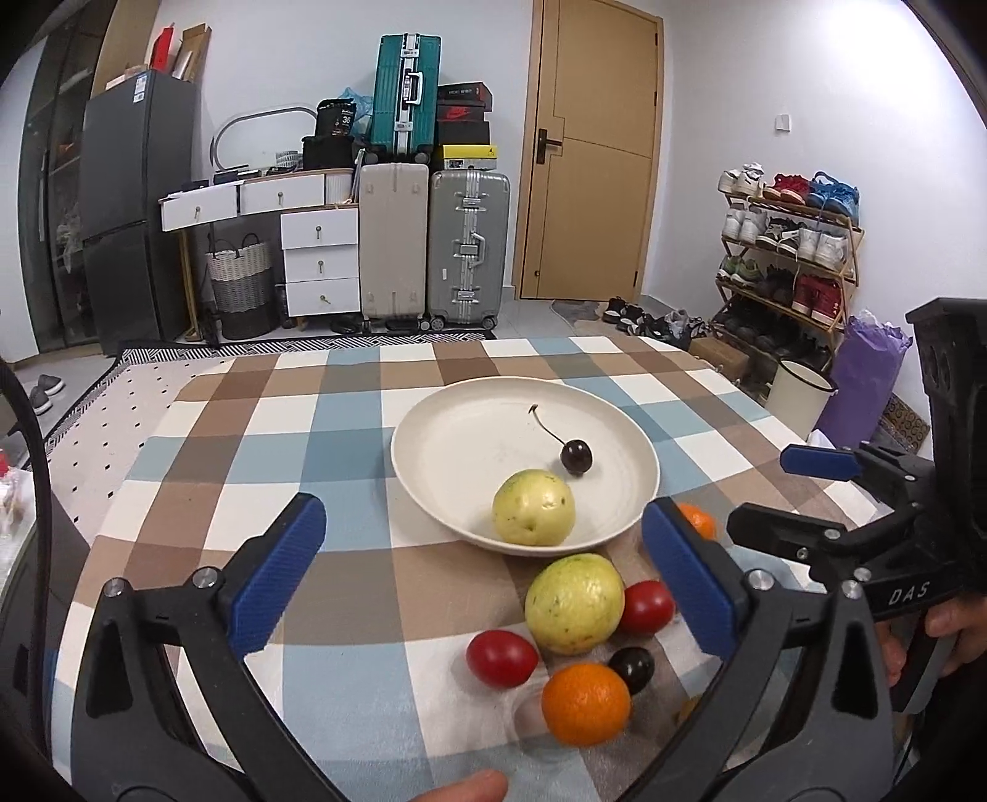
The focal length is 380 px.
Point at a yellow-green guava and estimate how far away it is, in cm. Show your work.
Location: (534, 506)
Endpoints: (491, 507), (575, 507)
Span in pixels = 575 - 491 = 84 px
Actual span ≈ 4.5 cm
Distance = focal length · actual span / span in pixels = 380 · 4.5 / 84 = 20.4 cm
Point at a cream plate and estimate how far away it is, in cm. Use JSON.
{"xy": [463, 431], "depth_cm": 30.9}
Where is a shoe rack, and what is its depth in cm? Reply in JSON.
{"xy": [790, 246], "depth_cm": 101.0}
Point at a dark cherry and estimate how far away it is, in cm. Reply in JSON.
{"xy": [575, 456], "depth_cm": 26.3}
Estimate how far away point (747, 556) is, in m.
0.201
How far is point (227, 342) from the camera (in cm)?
148.0
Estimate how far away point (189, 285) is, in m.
1.407
